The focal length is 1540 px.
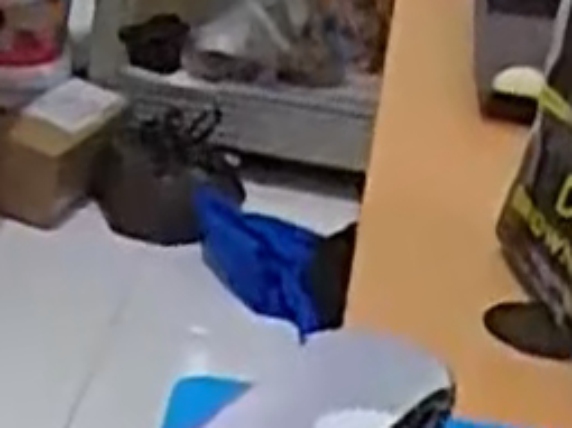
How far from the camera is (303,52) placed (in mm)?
2375

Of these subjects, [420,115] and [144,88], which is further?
[144,88]

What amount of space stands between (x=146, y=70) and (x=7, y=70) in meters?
0.240

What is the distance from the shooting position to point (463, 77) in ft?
3.235

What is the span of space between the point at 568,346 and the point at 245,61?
1.729m

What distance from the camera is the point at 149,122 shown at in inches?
97.00

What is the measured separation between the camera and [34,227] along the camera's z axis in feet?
7.178

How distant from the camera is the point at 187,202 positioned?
88.98 inches

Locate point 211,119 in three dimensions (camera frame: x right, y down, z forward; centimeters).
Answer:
(-11.7, -14.9, 244.2)

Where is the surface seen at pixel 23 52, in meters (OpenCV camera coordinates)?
(-0.403, -0.248, 2.338)

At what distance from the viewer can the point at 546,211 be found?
733 millimetres

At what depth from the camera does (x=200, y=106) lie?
2463mm

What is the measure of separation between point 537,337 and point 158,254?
1.562m

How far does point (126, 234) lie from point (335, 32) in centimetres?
47.1

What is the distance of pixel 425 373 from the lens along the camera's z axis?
570 millimetres

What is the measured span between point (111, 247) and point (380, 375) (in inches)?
65.64

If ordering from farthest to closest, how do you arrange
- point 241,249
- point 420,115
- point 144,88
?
point 144,88 → point 241,249 → point 420,115

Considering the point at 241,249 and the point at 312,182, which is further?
the point at 312,182

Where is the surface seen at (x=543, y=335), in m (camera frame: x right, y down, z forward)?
(0.114, 0.053, 0.699)

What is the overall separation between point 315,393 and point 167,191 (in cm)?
165.5

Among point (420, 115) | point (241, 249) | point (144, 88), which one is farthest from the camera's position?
point (144, 88)

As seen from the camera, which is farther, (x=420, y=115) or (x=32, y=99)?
(x=32, y=99)

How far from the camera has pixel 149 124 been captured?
2466mm
